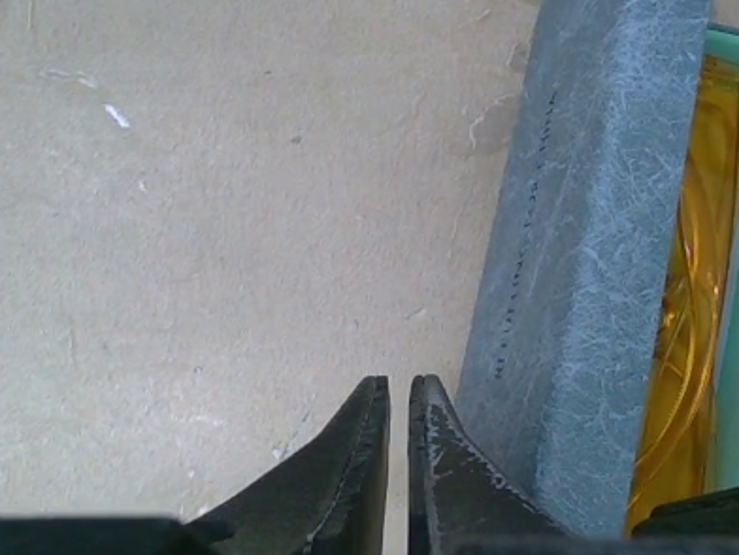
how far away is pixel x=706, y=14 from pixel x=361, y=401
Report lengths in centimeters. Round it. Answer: Around 10 centimeters
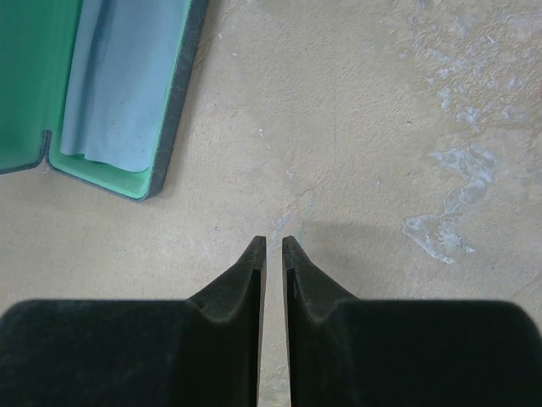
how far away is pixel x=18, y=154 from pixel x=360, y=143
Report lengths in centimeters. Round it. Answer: Around 18 centimeters
